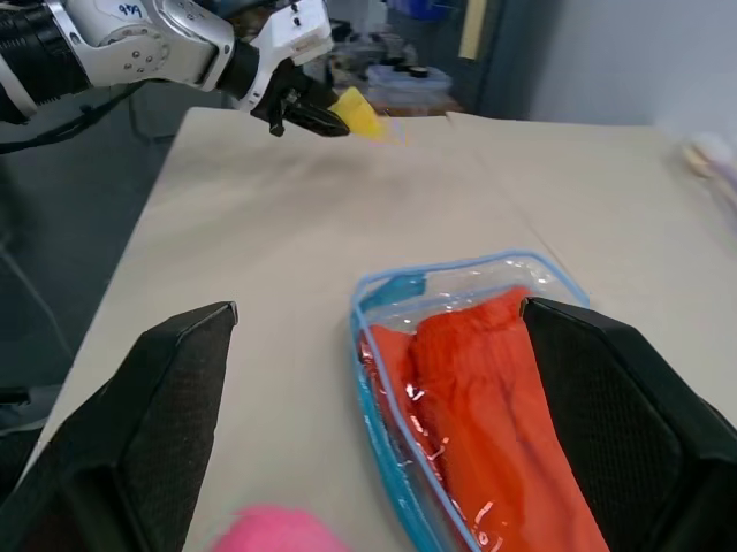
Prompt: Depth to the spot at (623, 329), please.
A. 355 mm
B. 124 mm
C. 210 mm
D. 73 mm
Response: D.

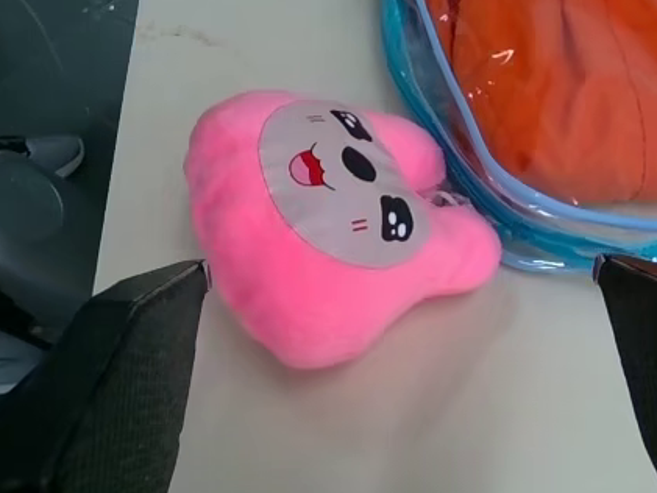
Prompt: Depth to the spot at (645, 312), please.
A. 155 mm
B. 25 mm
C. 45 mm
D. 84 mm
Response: D.

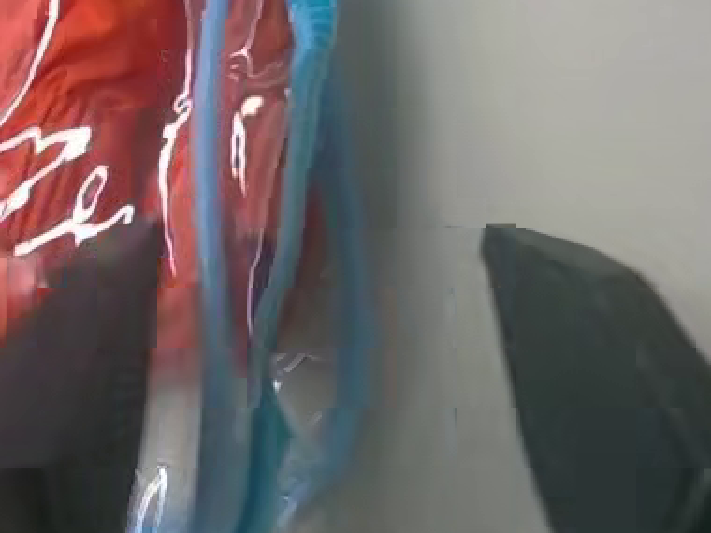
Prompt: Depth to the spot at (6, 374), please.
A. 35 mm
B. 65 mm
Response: B.

